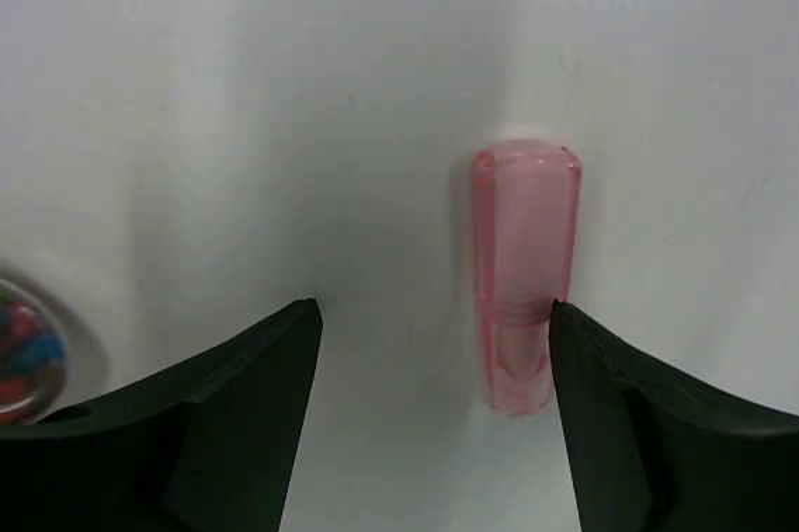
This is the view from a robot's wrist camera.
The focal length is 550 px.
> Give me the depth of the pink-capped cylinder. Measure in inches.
5.3 inches.
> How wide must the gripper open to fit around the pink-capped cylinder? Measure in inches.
1.0 inches.
